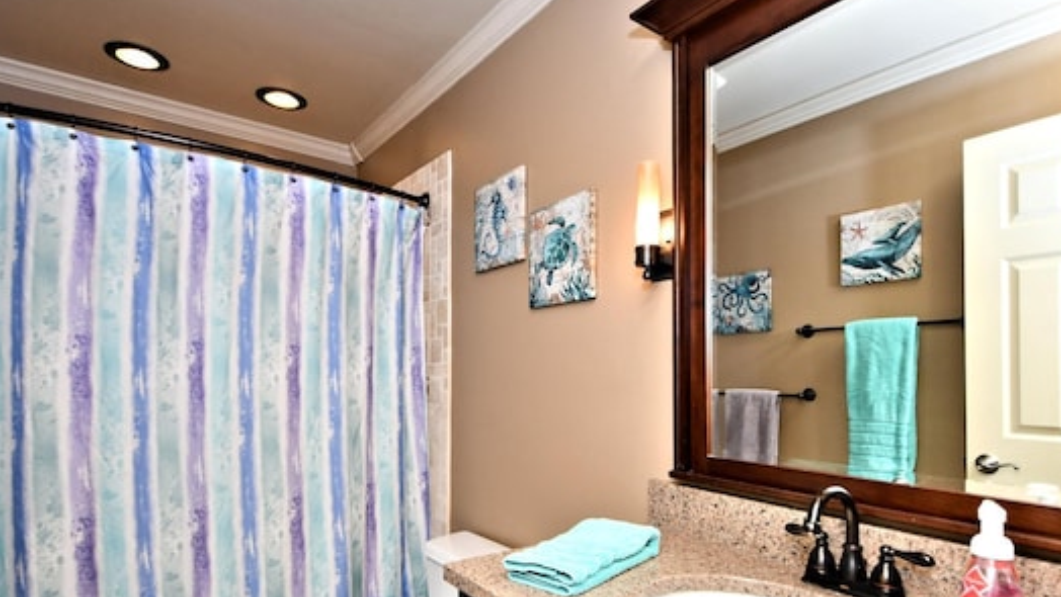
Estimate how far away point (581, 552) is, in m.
1.091
